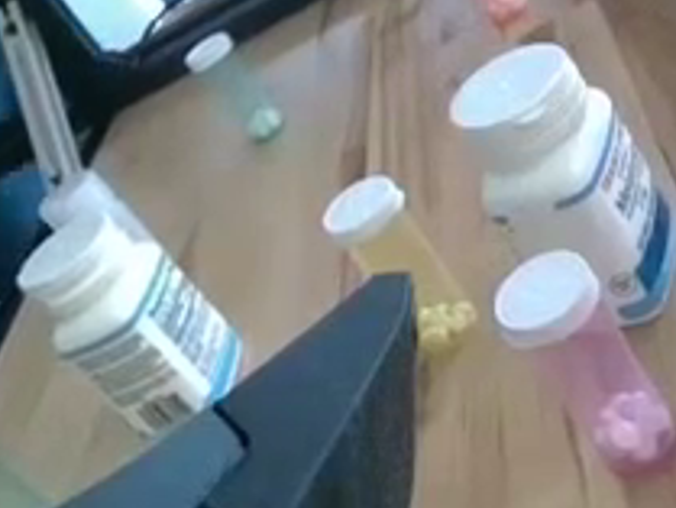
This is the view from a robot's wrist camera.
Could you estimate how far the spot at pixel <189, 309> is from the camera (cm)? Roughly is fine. 42
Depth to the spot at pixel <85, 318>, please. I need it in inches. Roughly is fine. 15
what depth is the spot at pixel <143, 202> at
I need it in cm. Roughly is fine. 63
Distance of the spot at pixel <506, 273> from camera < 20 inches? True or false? True
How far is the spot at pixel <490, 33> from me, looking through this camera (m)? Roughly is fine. 0.54
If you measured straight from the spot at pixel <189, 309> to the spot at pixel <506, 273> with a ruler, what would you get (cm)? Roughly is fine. 13
